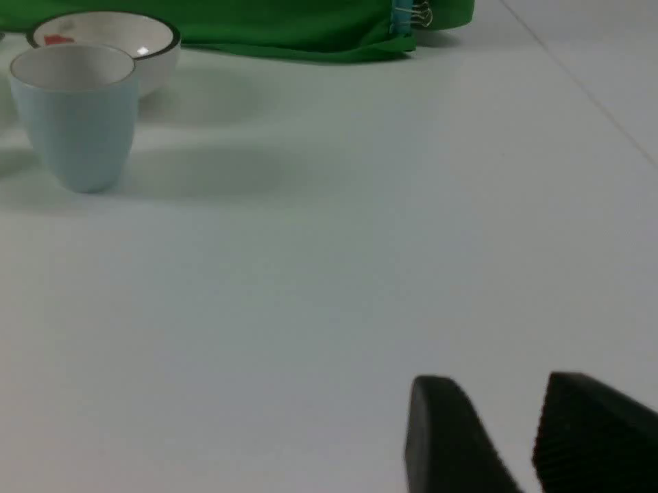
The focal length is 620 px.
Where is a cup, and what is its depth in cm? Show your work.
Pixel: (72, 79)
Endpoints: (74, 43), (74, 190)
Size in the image = 190 − 43 = 147 px
Actual size ≈ 9.3 cm
Distance = focal length × actual size / size in the image = 620 × 9.3 / 147 = 39.2 cm
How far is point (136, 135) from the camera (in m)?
0.464
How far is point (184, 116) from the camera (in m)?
0.494
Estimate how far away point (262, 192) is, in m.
0.418
